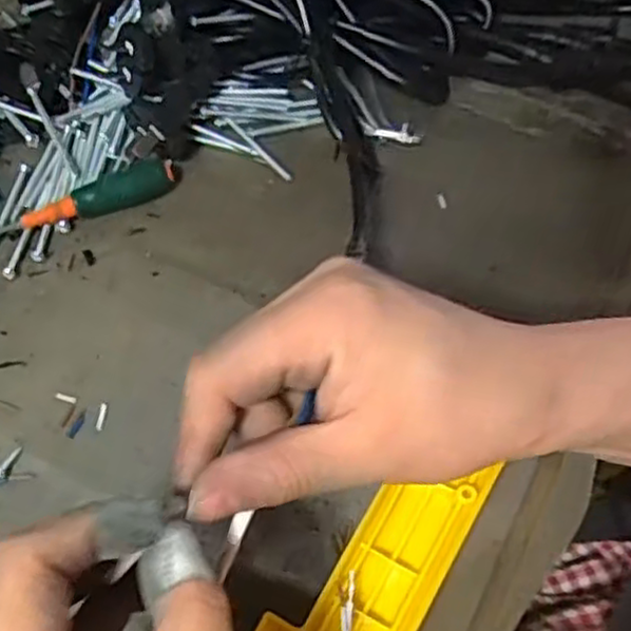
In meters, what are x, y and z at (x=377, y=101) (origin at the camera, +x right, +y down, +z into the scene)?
(0.028, -0.109, 0.413)

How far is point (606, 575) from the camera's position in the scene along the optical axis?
0.442m

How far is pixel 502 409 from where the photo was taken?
0.210m

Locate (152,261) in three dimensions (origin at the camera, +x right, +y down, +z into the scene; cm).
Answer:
(-8.0, -2.5, 35.4)

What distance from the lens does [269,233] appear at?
0.368m

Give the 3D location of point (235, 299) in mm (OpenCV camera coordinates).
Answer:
(-39, -6, 349)

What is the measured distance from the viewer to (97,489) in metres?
0.291

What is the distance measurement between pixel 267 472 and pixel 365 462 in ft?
0.090

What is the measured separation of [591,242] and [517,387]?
209 millimetres

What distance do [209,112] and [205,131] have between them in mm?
10

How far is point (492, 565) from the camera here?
0.305 meters

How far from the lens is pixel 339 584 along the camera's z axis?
0.261 metres

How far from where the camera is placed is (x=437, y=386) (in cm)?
20.3

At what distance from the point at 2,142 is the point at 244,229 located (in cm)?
14.1

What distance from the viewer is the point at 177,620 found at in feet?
0.561

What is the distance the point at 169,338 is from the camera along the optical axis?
1.085 ft

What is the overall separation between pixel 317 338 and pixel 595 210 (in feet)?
0.825
